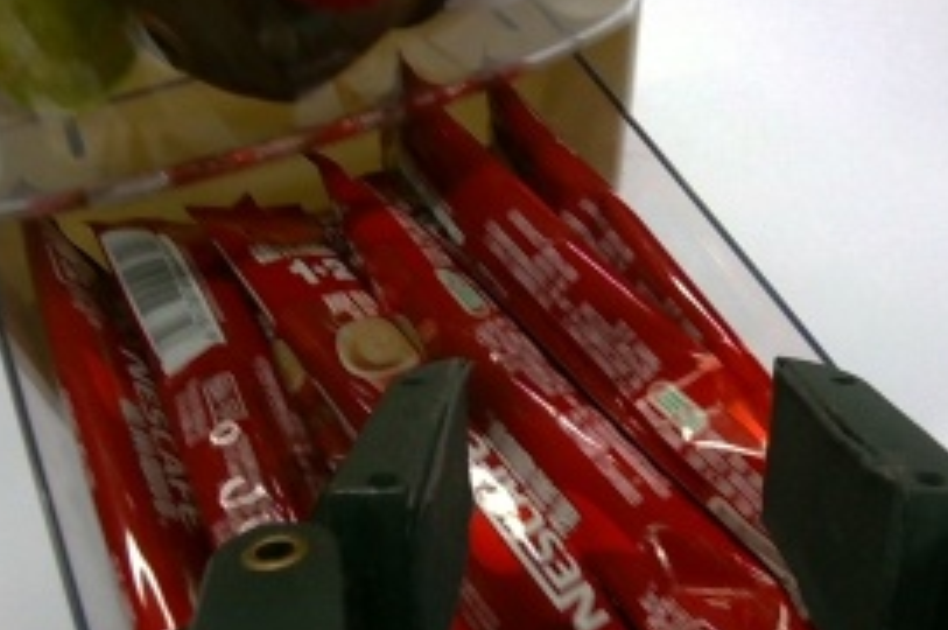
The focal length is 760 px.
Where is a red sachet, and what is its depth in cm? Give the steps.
Location: (120, 421)
Edges: (78, 438), (162, 414)
Apparent size = sqrt((162 - 78)**2 + (438 - 414)**2) = 87 px
True size ~ 1.4 cm
Depth = focal length * true size / apparent size = 760 * 1.4 / 87 = 12.2 cm
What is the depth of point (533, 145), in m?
0.169
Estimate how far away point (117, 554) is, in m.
0.112
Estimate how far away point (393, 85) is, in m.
0.128
